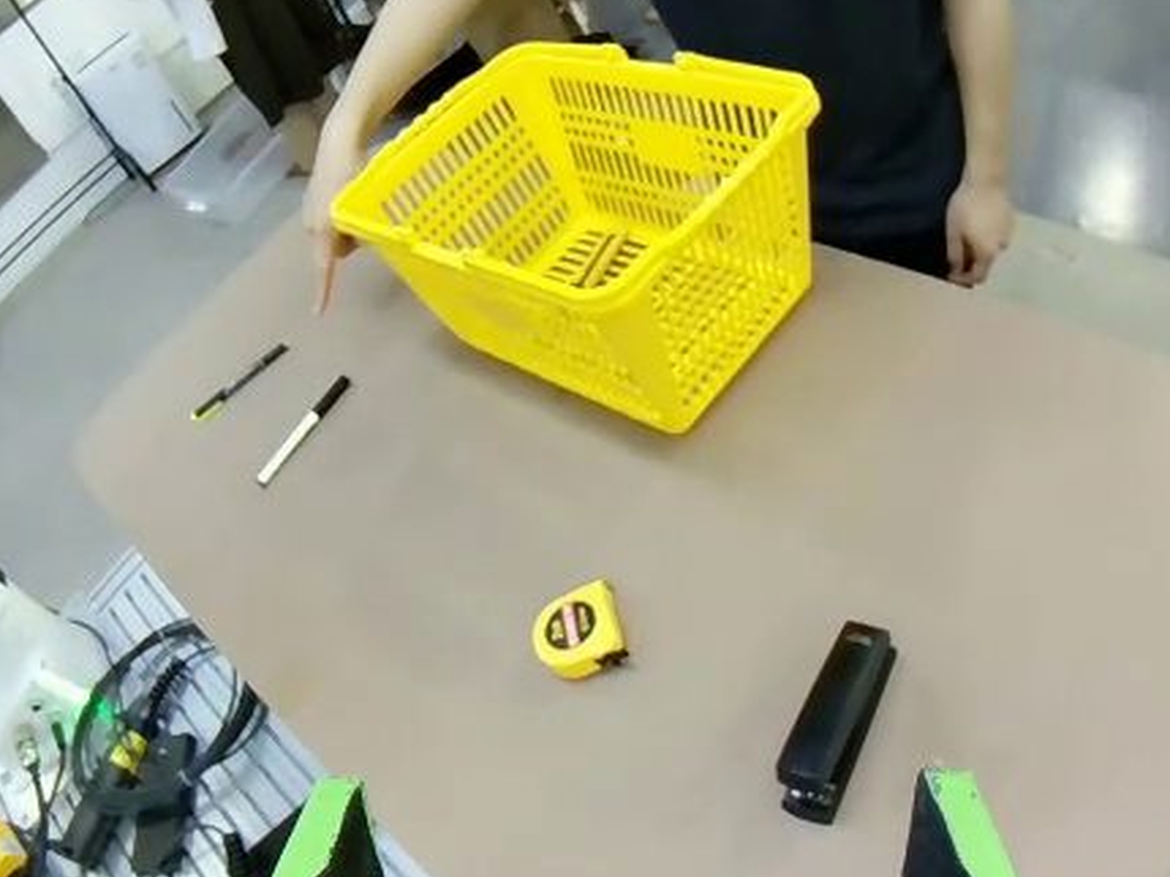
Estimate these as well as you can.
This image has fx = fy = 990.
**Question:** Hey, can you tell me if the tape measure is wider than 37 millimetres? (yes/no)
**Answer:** yes

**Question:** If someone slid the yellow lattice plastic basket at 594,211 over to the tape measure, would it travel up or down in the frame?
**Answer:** down

